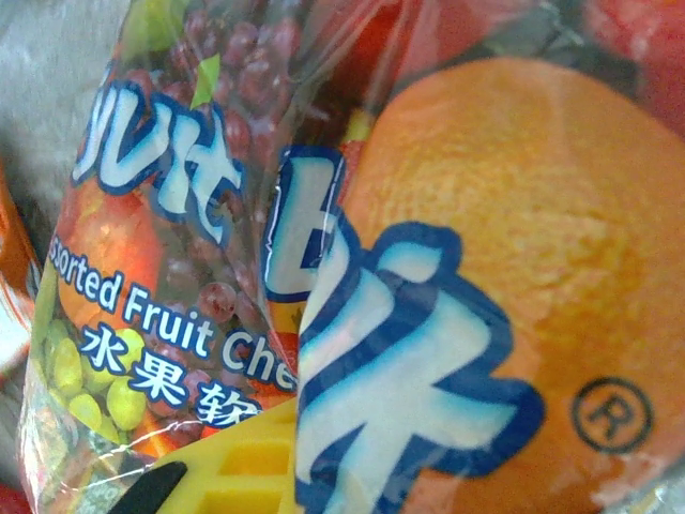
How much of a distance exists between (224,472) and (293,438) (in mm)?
12

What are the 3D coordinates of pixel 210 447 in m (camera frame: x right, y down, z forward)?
(-0.022, 0.031, 0.069)

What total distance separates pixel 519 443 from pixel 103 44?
0.792 feet

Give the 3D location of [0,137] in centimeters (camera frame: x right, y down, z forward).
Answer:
(-20.3, -7.1, 24.4)

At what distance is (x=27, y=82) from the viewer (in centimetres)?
22.9

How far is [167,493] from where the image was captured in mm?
57

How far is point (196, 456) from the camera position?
66 mm

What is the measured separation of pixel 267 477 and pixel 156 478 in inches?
0.62

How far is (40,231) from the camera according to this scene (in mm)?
231

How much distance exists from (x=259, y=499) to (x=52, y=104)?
245 millimetres

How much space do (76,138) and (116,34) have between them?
5.6cm

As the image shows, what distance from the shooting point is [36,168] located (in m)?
0.23

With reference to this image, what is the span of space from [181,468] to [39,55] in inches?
10.09

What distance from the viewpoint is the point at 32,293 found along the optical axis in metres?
0.21

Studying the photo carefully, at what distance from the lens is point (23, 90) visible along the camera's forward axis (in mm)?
232

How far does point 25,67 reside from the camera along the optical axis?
230 millimetres

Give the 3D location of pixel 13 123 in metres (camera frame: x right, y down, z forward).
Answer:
(-0.190, -0.077, 0.238)

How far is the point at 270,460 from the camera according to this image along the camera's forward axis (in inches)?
2.74
